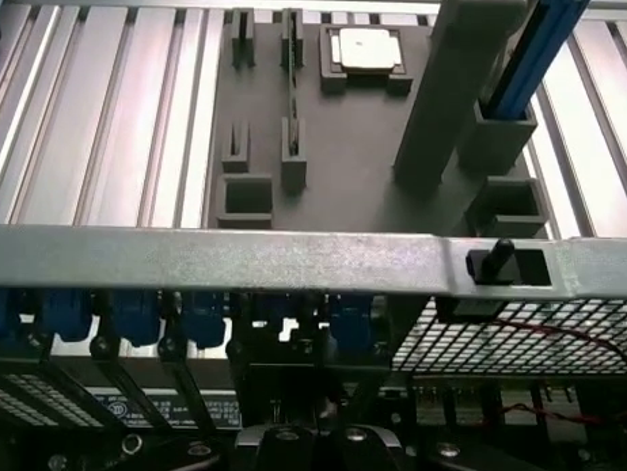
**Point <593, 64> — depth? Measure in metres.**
0.430 meters

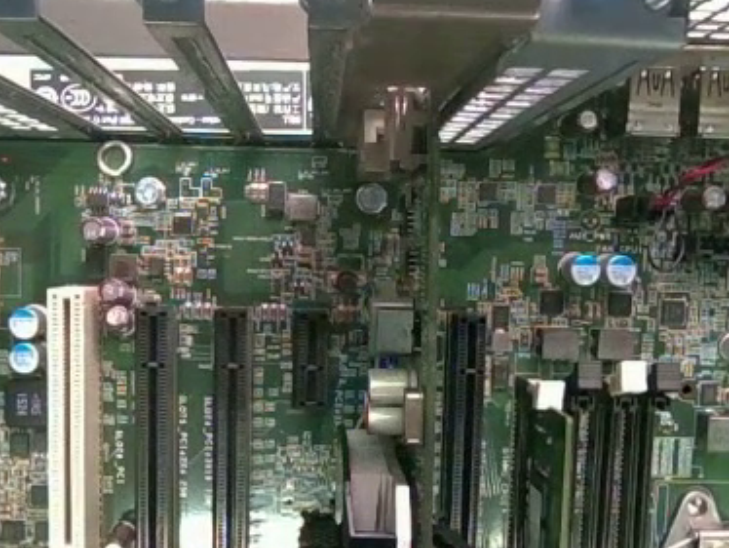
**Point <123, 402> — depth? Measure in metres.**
0.202 meters

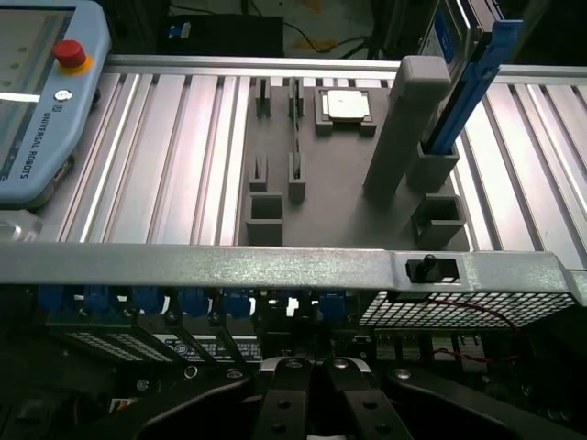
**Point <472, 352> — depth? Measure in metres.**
0.238 meters

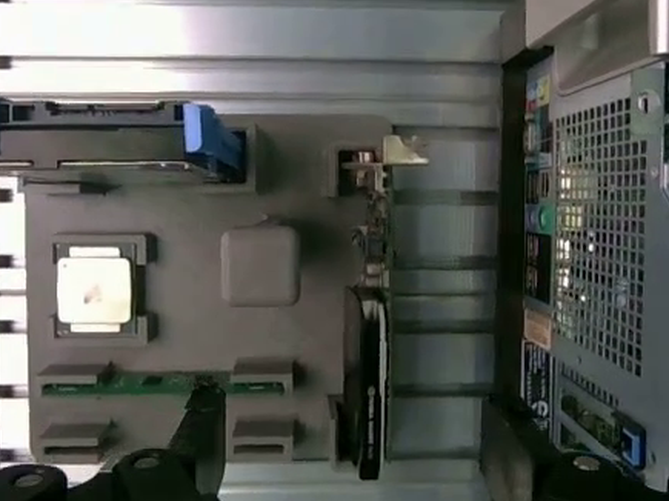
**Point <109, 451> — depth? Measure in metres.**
0.368 meters

